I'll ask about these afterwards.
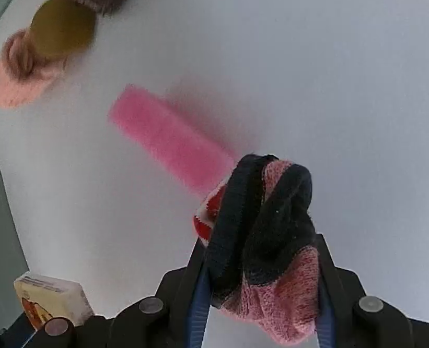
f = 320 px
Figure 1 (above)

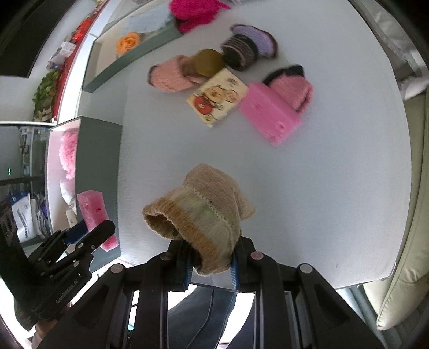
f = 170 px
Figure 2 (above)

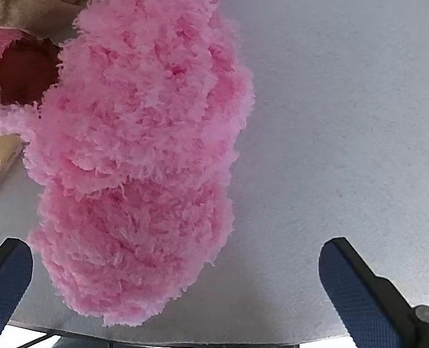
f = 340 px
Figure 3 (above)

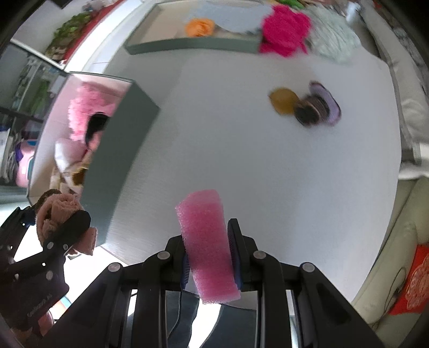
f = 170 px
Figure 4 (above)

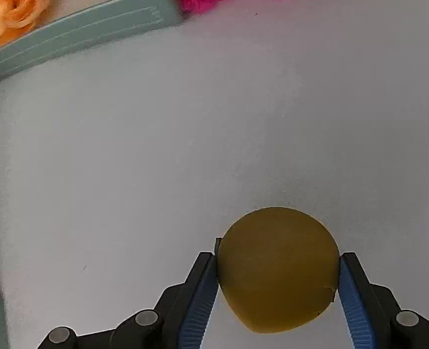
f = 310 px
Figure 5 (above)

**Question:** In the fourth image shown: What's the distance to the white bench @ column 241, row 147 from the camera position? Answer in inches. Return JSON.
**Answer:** {"estimate_in": 8.3}

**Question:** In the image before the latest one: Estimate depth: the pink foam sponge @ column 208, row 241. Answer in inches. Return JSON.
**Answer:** {"estimate_in": 3.5}

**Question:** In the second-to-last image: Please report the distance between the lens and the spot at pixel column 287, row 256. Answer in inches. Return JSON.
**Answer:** {"estimate_in": 8.0}

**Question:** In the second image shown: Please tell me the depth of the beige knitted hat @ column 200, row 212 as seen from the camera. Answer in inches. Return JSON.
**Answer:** {"estimate_in": 3.3}

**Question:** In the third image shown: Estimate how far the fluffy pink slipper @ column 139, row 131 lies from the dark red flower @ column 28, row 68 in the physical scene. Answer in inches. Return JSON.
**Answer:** {"estimate_in": 2.7}

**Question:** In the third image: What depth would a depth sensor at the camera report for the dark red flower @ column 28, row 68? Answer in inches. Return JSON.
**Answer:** {"estimate_in": 5.1}

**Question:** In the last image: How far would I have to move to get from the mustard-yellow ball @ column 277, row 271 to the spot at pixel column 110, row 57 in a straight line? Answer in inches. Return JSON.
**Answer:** {"estimate_in": 5.9}

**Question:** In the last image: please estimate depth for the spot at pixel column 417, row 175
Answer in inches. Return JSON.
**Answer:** {"estimate_in": 5.3}

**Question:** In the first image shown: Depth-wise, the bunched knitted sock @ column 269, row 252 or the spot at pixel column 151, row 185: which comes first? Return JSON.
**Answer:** {"estimate": "bunched knitted sock @ column 269, row 252"}

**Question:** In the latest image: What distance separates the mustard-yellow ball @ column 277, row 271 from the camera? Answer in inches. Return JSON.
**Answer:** {"estimate_in": 4.6}

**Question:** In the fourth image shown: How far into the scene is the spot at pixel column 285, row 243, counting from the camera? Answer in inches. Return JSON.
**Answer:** {"estimate_in": 8.0}

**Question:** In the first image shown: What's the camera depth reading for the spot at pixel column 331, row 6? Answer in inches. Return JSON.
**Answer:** {"estimate_in": 5.3}

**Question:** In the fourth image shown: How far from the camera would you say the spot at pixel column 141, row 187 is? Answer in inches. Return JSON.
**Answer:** {"estimate_in": 8.9}

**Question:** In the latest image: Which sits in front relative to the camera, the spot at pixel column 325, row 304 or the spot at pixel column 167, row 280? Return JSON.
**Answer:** {"estimate": "spot at pixel column 325, row 304"}

